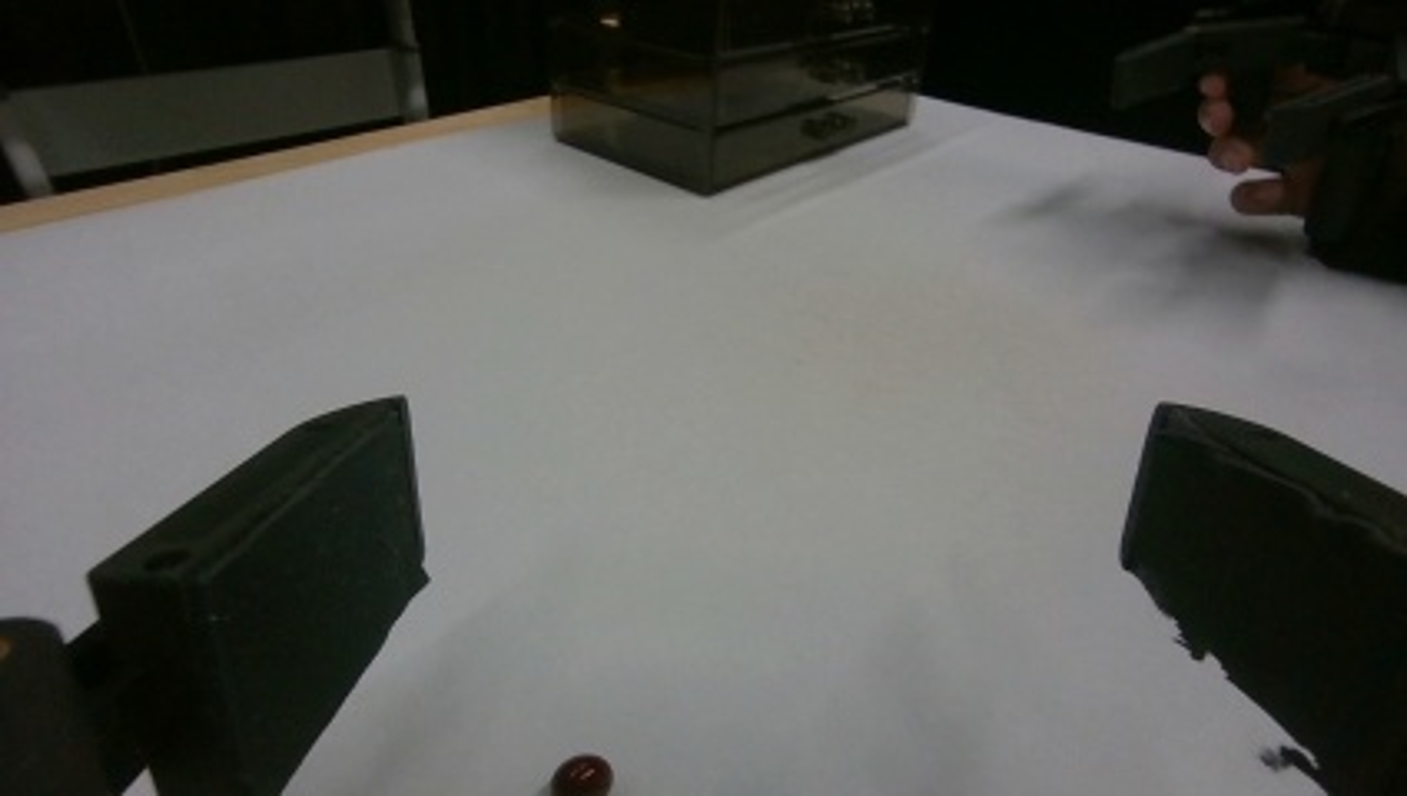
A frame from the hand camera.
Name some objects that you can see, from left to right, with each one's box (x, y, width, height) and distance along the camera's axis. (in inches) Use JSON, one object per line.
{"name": "grey metal chair", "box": [0, 0, 428, 199], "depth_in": 47.2}
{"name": "dark translucent drawer box", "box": [551, 0, 378, 192], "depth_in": 14.6}

